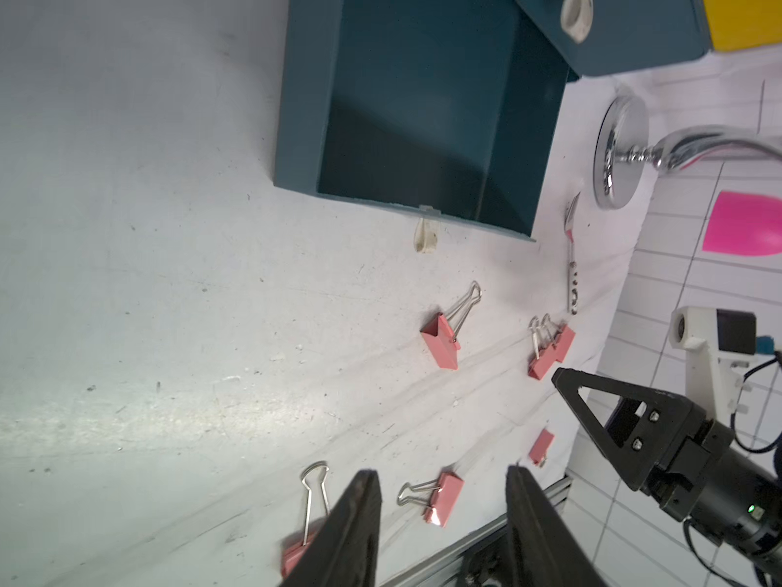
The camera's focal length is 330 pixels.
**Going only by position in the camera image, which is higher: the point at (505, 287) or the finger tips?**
The point at (505, 287)

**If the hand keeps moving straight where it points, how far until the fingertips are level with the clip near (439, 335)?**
Approx. 188 mm

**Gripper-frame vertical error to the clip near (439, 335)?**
Down 77 mm

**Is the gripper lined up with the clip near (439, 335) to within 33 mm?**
No

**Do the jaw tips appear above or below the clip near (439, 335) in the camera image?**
Below

